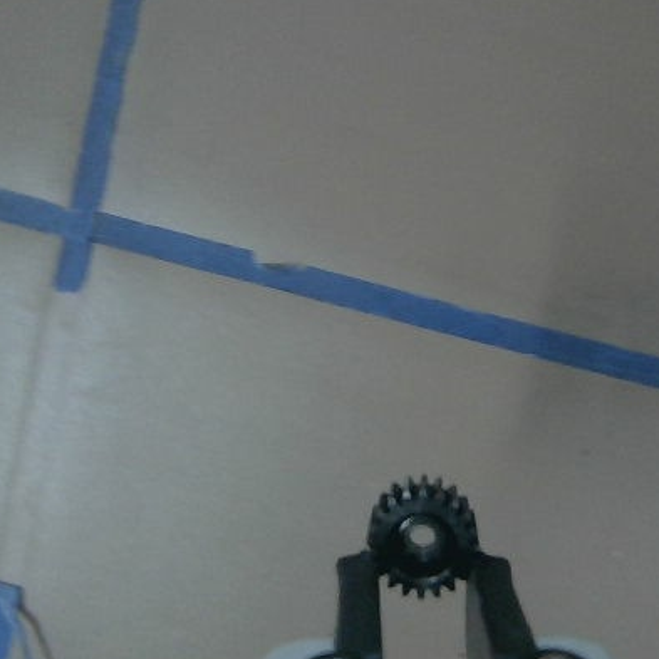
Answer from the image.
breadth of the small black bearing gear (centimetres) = 2.1
